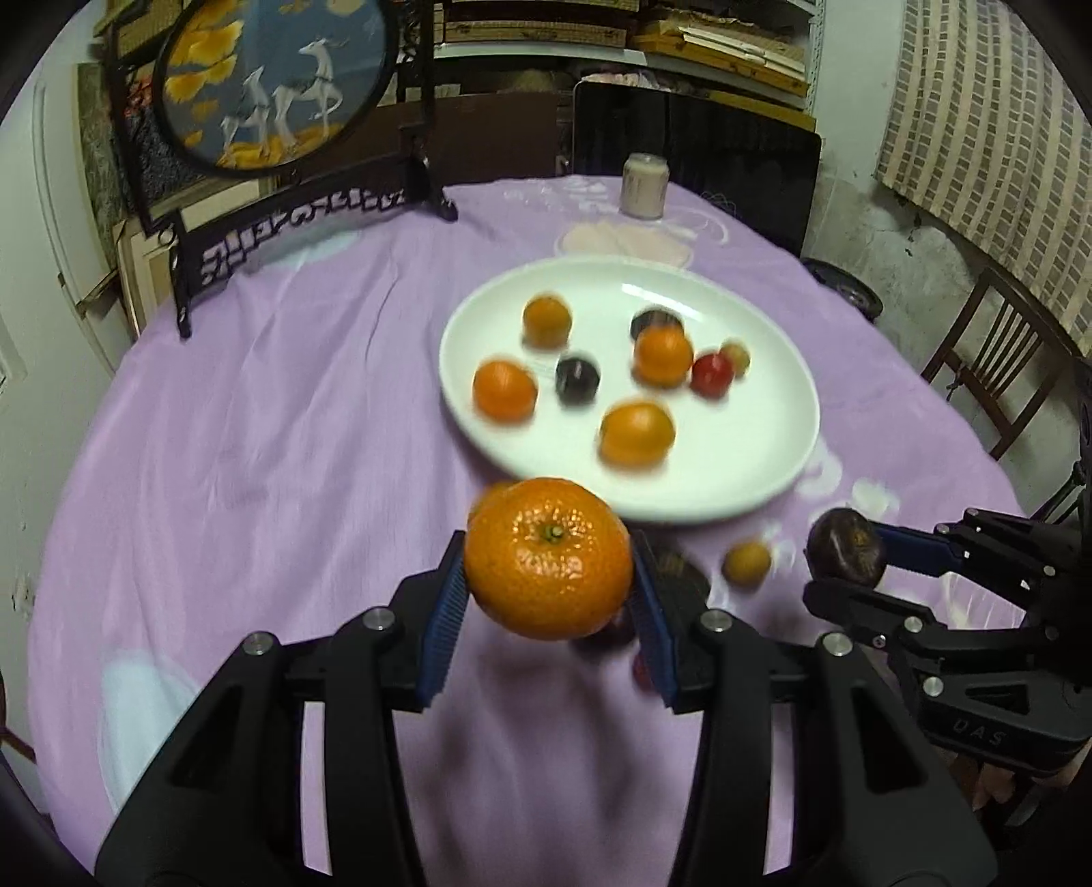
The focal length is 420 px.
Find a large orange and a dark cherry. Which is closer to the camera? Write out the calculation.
Large orange: at (547, 561), depth ≈ 9.4 cm
Dark cherry: at (578, 376), depth ≈ 25.1 cm
Comparison: 9.4 < 25.1
Closer to the camera: large orange
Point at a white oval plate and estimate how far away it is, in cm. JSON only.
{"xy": [741, 451], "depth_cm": 24.6}
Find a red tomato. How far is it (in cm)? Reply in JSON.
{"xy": [710, 374], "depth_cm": 26.3}
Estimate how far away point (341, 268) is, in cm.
41.2
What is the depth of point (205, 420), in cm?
24.9
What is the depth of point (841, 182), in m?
1.10
